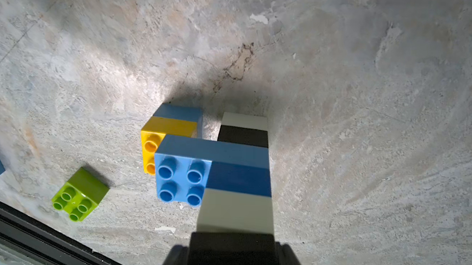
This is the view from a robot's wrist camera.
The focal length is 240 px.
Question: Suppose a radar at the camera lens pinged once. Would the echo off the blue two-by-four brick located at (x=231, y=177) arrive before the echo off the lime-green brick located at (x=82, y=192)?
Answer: yes

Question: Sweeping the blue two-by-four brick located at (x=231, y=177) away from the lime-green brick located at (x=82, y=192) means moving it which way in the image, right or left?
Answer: right

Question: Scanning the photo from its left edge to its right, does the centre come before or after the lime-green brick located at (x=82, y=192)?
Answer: after

